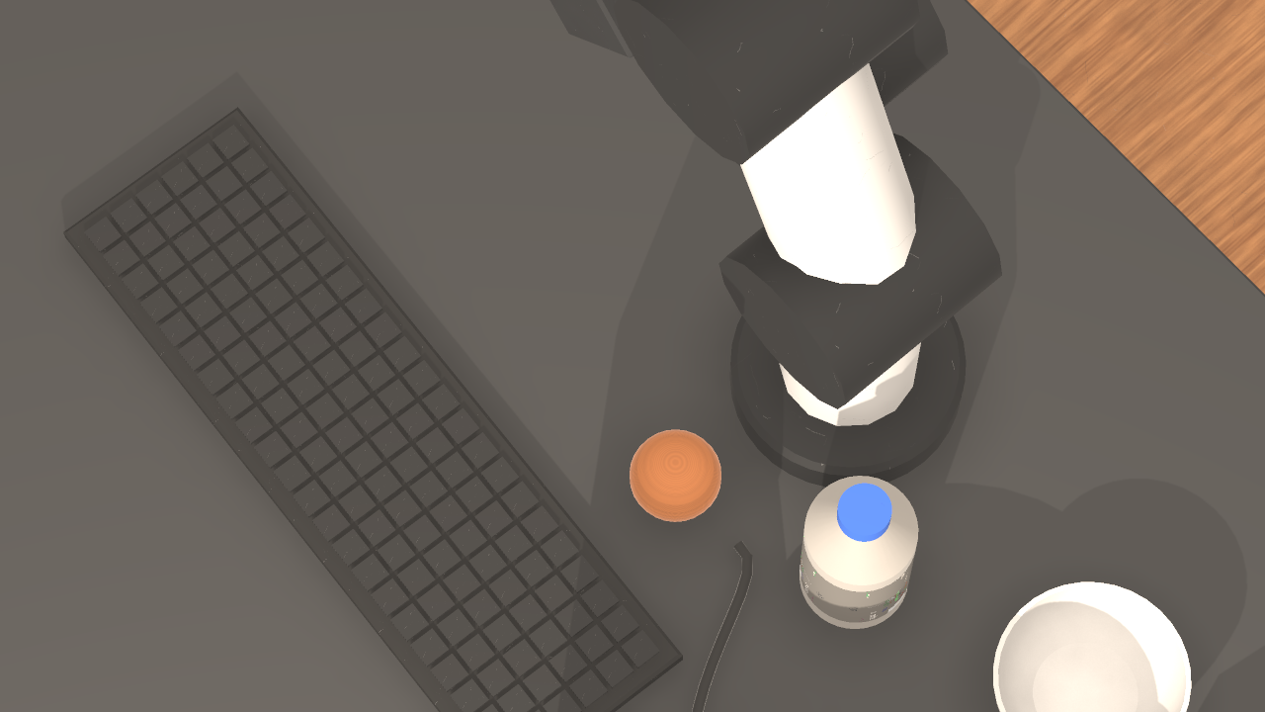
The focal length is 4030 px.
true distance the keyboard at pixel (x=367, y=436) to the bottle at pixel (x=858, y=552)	0.3 m
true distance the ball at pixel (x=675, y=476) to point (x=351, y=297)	0.2 m
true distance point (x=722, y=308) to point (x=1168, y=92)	0.9 m
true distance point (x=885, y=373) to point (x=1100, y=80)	1.0 m
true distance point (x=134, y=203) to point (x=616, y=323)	0.3 m
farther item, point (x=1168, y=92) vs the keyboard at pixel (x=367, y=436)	point (x=1168, y=92)
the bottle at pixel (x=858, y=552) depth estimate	2.2 m
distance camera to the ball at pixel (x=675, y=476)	2.3 m
